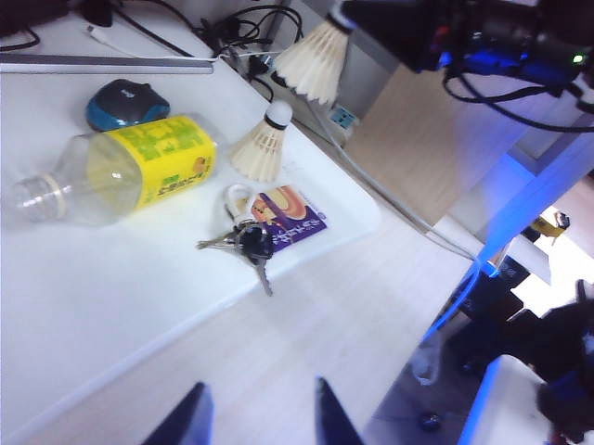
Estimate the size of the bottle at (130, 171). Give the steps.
Actual size ≈ 15.5 cm
Edge pixels: (13, 195), (215, 155)
Size in the image = sqrt((215 - 13)^2 + (195 - 155)^2) = 206 px
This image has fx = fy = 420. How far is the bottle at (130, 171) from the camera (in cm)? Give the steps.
Distance = focal length * actual size / size in the image = 420 * 15.5 / 206 = 31.6 cm
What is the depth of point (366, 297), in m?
0.509
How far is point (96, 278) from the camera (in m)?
0.293
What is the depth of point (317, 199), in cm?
49.7
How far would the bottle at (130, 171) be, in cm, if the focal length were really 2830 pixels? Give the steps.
Distance = focal length * actual size / size in the image = 2830 * 15.5 / 206 = 212.9 cm
